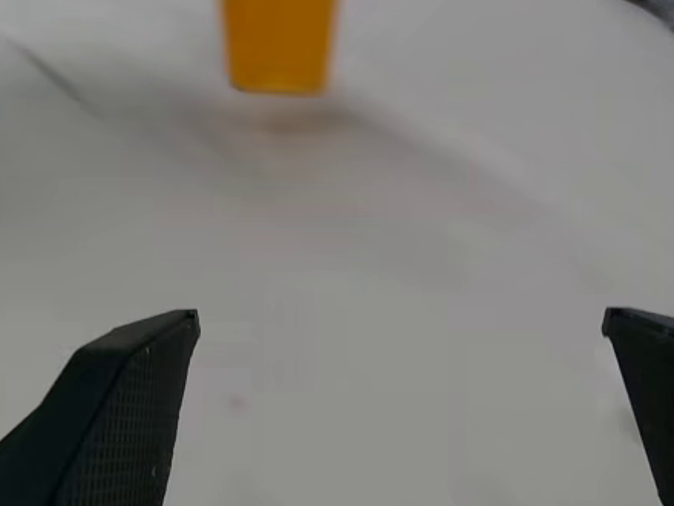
What's the distance from my viewpoint to pixel (670, 331)? Reply in plain English.
=> The depth is 8.4 cm.
From where the camera stands, is pixel (377, 134) or pixel (622, 335) closer? Reply in plain English.
=> That's pixel (622, 335).
Estimate depth: pixel (37, 86). Reply in plain English.
=> I'd say 34.9 cm.
Please determine whether pixel (181, 365) is closer to the camera than pixel (117, 103). Reply YES or NO.
=> YES.
I'd like the distance from the camera to pixel (146, 327). Reply in plain English.
=> 8.9 cm from the camera.
Pixel (181, 365) from pixel (670, 331), distance? Reply in plain English.
=> They're about 7.3 cm apart.
